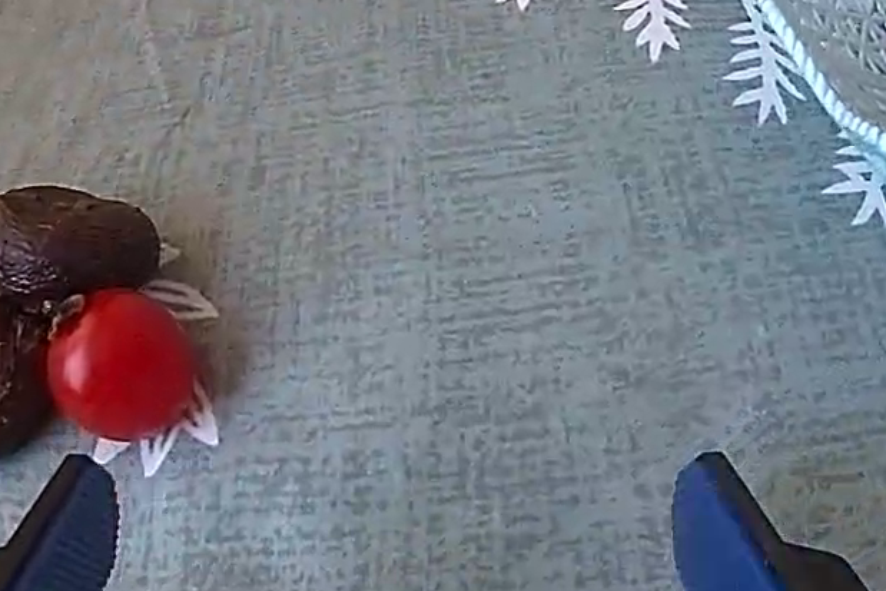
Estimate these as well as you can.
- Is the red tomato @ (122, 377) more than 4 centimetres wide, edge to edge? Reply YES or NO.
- NO
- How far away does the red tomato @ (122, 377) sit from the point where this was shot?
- ~156 millimetres
